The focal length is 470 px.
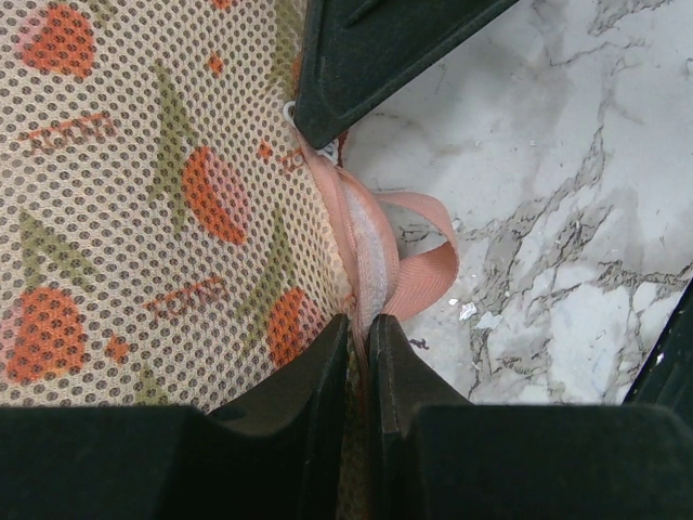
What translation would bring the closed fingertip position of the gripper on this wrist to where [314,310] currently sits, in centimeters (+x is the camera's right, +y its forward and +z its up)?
(-1.5, 0.2, 0.4)

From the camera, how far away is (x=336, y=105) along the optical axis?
144 mm

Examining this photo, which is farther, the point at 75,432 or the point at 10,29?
the point at 10,29

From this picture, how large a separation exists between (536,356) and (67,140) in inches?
7.43

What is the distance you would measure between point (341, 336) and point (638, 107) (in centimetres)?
20.9

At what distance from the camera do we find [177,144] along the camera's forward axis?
0.144 meters

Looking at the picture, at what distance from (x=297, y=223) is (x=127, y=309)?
0.057m

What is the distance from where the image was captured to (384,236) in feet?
0.520

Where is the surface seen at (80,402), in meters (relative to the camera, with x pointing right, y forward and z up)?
(-0.066, 0.121, -0.035)

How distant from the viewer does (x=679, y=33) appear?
24.2 centimetres

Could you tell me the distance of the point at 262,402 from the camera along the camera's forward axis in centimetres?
8.0

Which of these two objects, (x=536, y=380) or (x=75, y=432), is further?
(x=536, y=380)

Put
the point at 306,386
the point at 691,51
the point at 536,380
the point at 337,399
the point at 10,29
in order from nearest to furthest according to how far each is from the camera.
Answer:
the point at 306,386
the point at 337,399
the point at 10,29
the point at 536,380
the point at 691,51

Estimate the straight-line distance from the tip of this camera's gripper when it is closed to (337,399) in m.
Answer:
0.042

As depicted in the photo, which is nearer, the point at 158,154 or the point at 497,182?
the point at 158,154

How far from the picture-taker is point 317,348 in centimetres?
11.1

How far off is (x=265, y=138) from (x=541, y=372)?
0.150 meters

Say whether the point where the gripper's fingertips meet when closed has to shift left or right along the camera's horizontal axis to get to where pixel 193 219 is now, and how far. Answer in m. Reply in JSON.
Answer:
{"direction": "left", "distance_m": 0.050}

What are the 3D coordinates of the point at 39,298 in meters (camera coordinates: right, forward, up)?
(-0.076, 0.122, -0.010)

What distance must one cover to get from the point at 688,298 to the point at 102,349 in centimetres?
24.7

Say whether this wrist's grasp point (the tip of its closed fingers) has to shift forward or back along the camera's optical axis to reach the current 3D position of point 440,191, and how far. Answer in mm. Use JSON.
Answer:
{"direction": "forward", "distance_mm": 60}

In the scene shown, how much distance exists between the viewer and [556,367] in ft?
0.660

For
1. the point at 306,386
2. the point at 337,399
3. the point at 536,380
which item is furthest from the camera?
the point at 536,380

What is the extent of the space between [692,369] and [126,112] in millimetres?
257

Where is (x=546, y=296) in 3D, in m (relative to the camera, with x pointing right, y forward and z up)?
(0.091, 0.206, -0.016)

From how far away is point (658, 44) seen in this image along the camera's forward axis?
0.239 metres

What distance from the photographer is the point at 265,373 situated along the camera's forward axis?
13.8 centimetres
